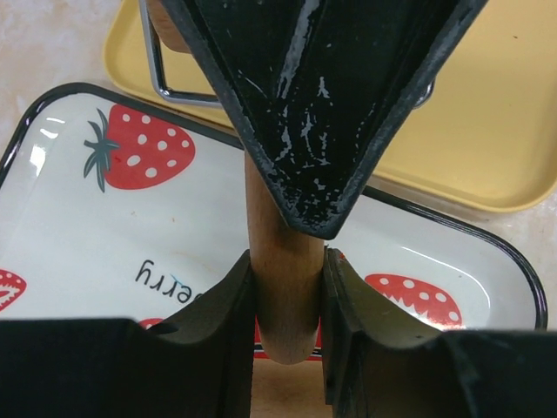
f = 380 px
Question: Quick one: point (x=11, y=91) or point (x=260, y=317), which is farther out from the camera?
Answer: point (x=11, y=91)

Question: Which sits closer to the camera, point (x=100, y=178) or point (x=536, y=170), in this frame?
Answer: point (x=536, y=170)

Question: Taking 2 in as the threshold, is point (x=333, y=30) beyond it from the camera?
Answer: Yes

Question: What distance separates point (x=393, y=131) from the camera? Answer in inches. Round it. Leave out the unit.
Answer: 3

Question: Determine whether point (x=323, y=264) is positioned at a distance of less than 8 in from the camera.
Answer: Yes

